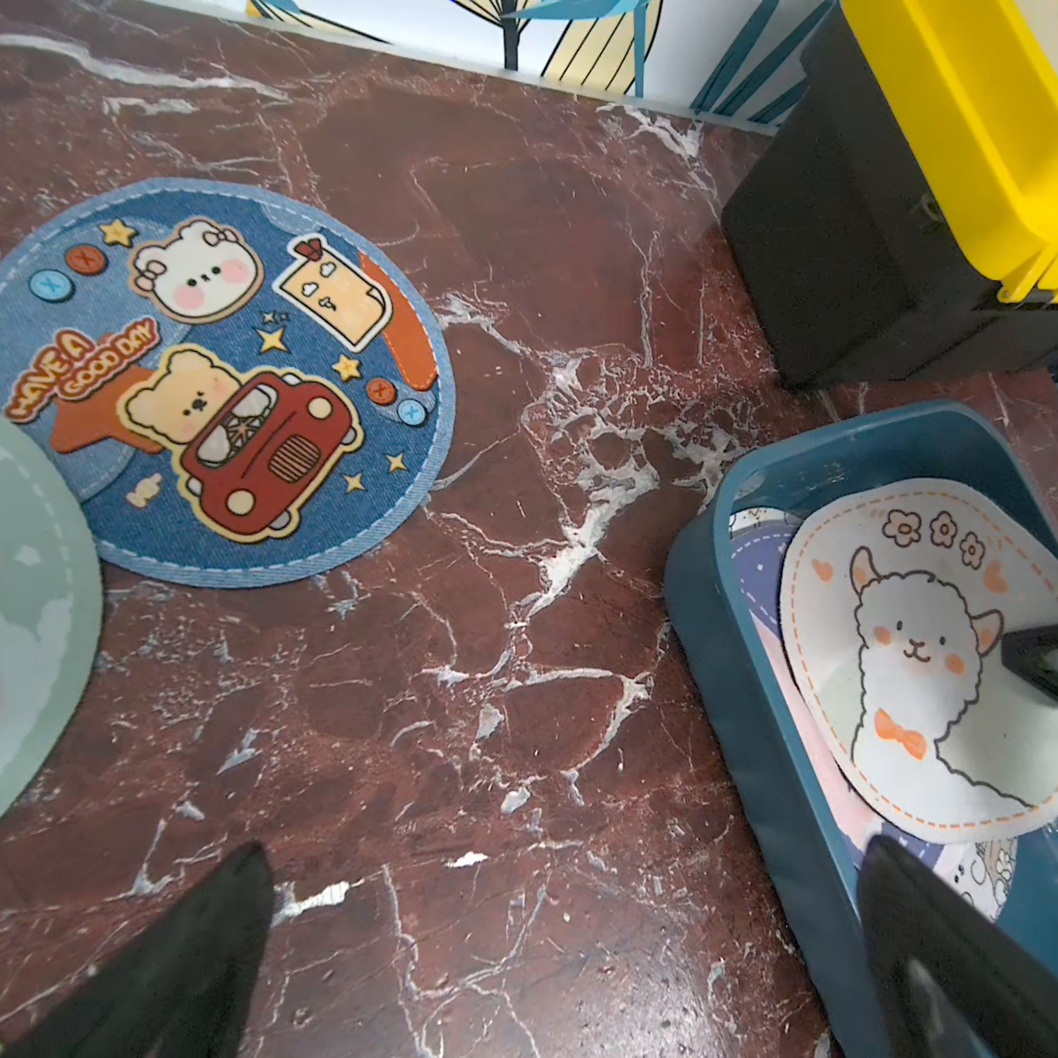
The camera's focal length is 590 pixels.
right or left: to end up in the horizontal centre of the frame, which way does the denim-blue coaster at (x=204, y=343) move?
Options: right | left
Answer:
right
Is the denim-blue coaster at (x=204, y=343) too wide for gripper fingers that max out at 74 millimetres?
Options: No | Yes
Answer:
Yes
